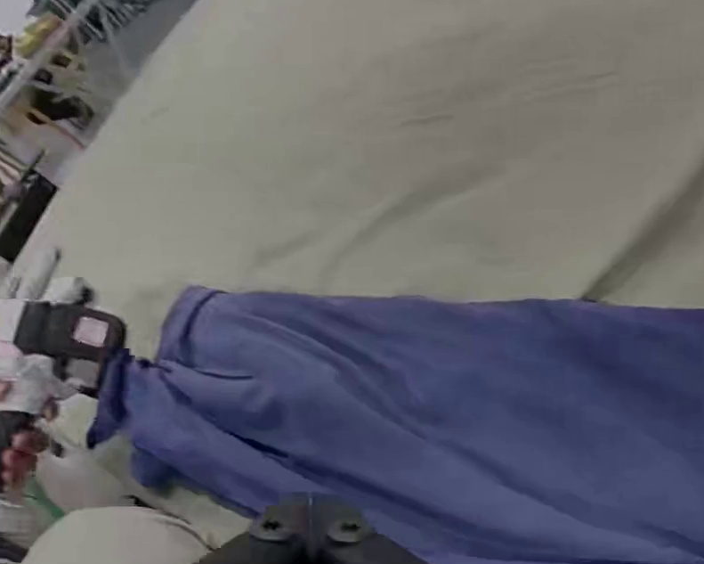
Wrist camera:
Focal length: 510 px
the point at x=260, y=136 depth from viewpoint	581 mm
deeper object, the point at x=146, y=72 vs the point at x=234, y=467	the point at x=146, y=72
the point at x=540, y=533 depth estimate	207 mm
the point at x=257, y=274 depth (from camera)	441 mm
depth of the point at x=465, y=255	325 mm
